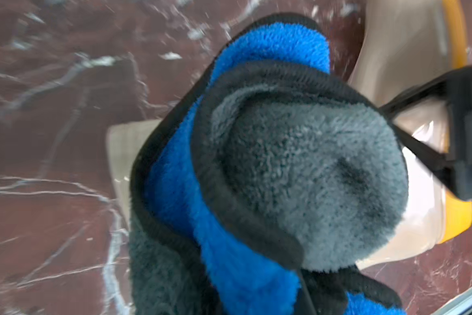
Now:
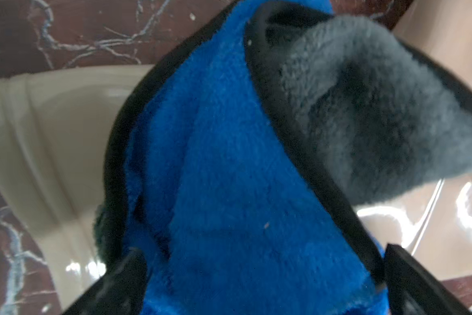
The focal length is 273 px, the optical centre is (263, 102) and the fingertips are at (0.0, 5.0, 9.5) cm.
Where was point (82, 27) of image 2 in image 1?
[162, 95]
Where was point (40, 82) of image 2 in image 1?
[141, 127]
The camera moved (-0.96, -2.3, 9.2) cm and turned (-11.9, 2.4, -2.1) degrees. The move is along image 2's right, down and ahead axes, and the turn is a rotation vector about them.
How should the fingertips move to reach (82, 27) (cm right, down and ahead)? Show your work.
Match in image 1: (162, 95)
Lens distortion: small
With the camera's turn undone = (162, 95) rotated by (11.9, -2.4, 2.1) degrees = (147, 32)
Parallax in x = 147 - 82 = 65 px
Pixels from centre = 147 - 263 = -116 px
Depth = (focal length · move right - pixels from centre · move ahead) / parallax = (273 · (-0.96) - (-116) · 9.2) / 65 = (-262.08 - (-1067.2)) / 65 = 805.12 / 65 = 12.4 cm
Right of the camera ≈ -8.3 cm
Down from the camera ≈ -3.2 cm
Offset = (right, down, depth) - fingertips = (-8.3, -3.2, 12.4) - (0.0, 5.0, 9.5) = (-8.3, -8.2, 2.9) cm
Between the fingers? no
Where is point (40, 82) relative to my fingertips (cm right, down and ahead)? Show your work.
Match in image 1: (141, 127)
Lens distortion: small
With the camera's turn undone = (141, 127) rotated by (11.9, -2.4, 2.1) degrees = (127, 65)
Parallax in x = 127 - 40 = 87 px
Pixels from centre = 127 - 263 = -136 px
Depth = (focal length · move right - pixels from centre · move ahead) / parallax = (273 · (-0.96) - (-136) · 9.2) / 87 = (-262.08 - (-1251.2)) / 87 = 989.12 / 87 = 11.4 cm
Right of the camera = (x - centre x) · depth / focal length = (40 - 263) · 11.4 / 273 = -9.3 cm
Down from the camera = (y - centre y) · depth / focal length = (82 - 102) · 11.4 / 273 = -0.8 cm
Offset = (right, down, depth) - fingertips = (-9.3, -0.8, 11.4) - (0.0, 5.0, 9.5) = (-9.3, -5.8, 1.9) cm
Between the fingers? no
